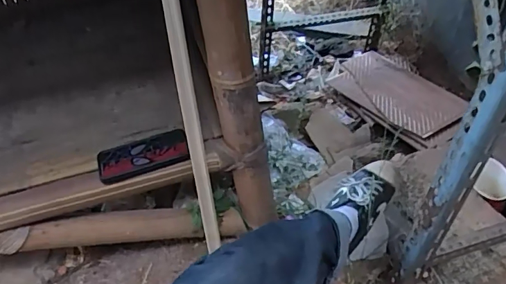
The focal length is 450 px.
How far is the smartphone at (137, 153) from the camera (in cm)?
82.6
